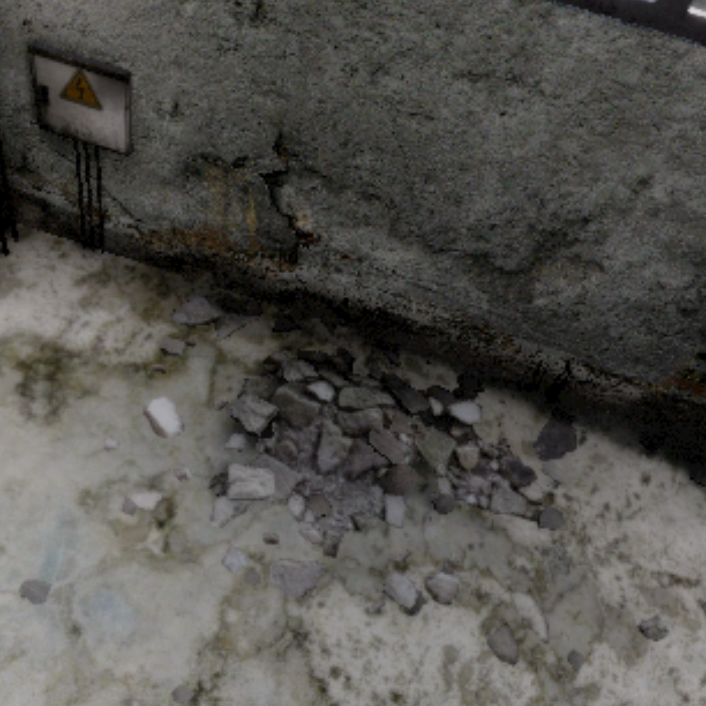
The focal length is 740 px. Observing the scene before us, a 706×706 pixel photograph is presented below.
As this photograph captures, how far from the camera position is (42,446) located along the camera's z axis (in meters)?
4.38

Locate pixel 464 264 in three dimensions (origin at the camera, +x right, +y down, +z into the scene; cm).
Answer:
(68, -57, 484)

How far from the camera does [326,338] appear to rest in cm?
544

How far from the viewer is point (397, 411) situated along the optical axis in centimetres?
496

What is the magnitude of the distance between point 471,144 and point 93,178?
8.30 feet

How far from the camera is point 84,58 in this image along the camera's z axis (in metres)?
4.18

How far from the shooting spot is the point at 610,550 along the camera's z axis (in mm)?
4951

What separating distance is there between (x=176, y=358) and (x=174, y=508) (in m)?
1.12

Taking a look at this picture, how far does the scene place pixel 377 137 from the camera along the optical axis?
14.0ft

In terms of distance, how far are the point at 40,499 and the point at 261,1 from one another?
120 inches

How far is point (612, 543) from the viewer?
499cm

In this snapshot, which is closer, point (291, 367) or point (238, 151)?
point (238, 151)

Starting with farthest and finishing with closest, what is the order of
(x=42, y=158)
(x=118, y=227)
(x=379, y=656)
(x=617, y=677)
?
1. (x=118, y=227)
2. (x=42, y=158)
3. (x=617, y=677)
4. (x=379, y=656)

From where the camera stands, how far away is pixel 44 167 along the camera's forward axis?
4.91m

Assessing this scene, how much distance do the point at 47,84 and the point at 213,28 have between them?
118 cm

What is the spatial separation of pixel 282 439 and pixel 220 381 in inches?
25.0

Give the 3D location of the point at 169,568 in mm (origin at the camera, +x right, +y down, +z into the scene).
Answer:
(-1074, 1241, 4144)

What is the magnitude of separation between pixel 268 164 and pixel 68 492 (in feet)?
7.69

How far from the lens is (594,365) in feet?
17.4

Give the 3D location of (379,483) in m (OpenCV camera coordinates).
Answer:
(0.14, 0.83, 4.77)

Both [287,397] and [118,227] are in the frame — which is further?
[118,227]

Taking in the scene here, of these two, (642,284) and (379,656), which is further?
(642,284)

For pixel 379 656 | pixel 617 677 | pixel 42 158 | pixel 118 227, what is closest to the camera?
pixel 379 656
